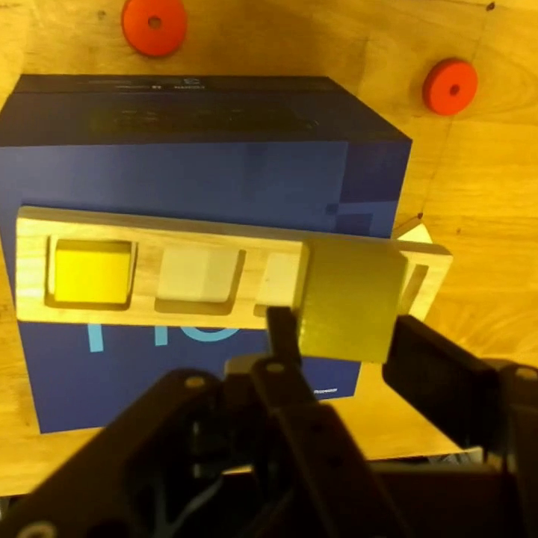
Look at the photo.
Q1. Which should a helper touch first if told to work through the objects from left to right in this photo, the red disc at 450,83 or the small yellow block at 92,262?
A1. The small yellow block

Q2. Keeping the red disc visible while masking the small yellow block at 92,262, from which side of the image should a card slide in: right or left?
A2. Left

